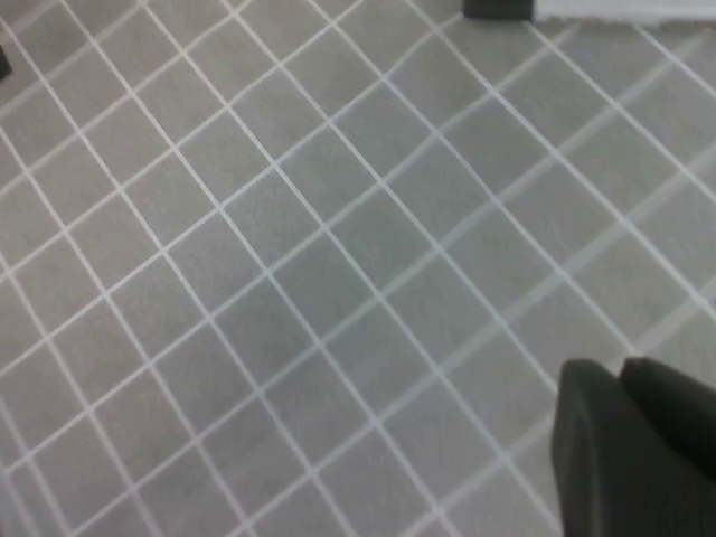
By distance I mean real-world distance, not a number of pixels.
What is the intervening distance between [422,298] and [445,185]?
61mm

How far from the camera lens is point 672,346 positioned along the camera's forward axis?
12.22 inches

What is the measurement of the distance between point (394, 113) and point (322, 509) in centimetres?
20.7

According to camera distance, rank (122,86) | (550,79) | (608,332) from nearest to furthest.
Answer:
(608,332) → (550,79) → (122,86)

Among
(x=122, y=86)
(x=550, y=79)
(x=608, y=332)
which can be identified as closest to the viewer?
(x=608, y=332)

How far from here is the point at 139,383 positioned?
354 millimetres

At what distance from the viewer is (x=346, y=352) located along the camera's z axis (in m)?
0.337

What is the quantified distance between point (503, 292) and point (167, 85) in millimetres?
229

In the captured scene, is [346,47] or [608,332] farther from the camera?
[346,47]

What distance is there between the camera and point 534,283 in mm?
329

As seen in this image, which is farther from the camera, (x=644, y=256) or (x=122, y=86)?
(x=122, y=86)

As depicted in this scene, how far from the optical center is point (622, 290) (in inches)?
12.62

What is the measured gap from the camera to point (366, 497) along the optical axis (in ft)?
1.044

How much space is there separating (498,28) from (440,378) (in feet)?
0.628

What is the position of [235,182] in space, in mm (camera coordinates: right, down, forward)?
(-63, -52, 374)

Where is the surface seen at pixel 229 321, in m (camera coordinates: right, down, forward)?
(-0.062, 0.024, 0.353)

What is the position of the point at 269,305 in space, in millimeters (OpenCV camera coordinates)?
(-42, 16, 351)

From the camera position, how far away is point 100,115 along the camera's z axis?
1.320 ft

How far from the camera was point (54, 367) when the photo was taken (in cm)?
36.5

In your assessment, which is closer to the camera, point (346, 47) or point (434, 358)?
point (434, 358)

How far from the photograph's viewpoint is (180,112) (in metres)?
0.392

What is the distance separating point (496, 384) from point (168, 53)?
269mm

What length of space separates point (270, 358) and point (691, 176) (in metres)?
0.224
